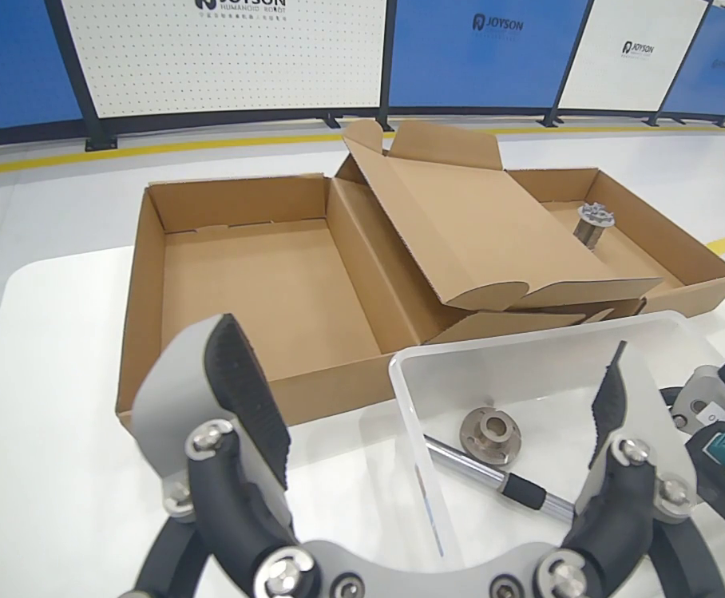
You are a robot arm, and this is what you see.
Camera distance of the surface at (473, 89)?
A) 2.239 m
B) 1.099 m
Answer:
A
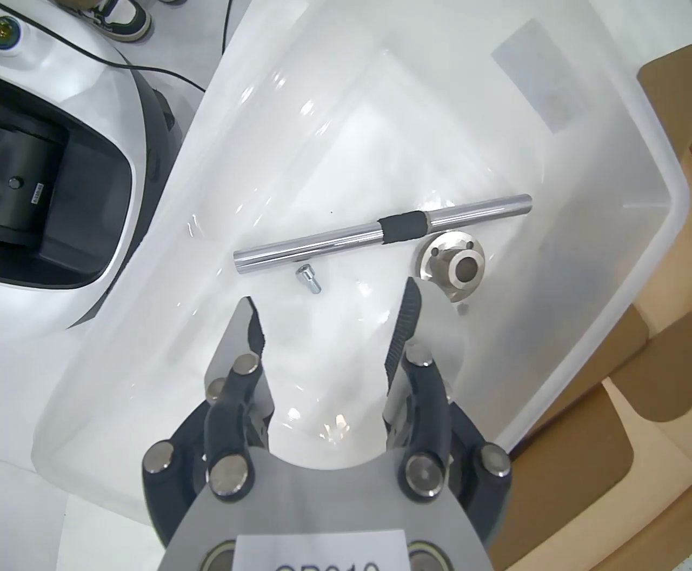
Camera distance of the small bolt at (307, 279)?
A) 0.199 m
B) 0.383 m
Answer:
A
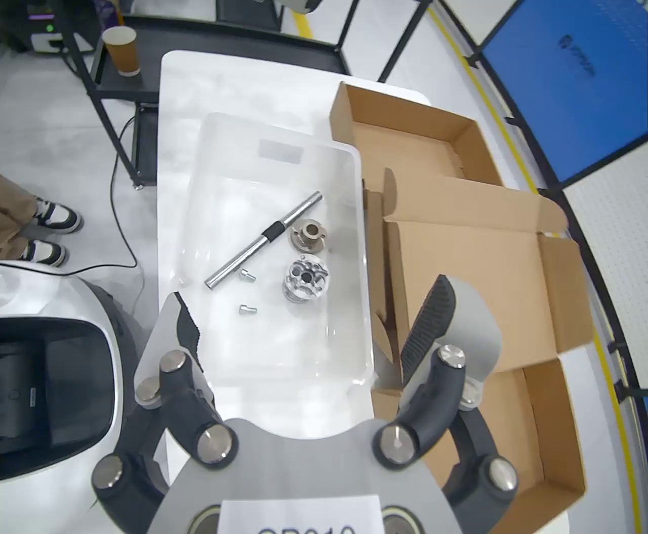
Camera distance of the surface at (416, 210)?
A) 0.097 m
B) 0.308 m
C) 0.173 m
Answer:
B
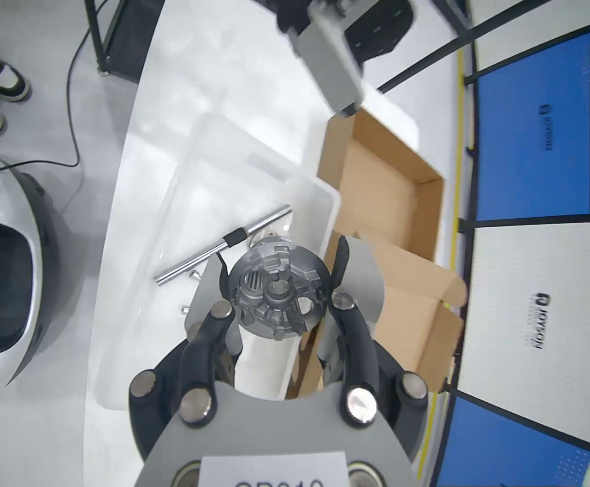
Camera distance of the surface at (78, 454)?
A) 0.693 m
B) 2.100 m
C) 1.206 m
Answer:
A
